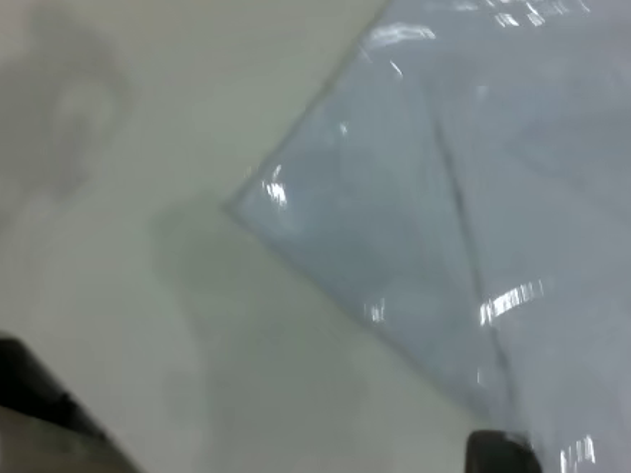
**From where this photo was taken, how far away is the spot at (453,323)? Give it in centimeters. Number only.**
42.1

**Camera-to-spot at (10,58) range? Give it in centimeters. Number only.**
61.0

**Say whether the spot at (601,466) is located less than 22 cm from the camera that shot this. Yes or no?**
no

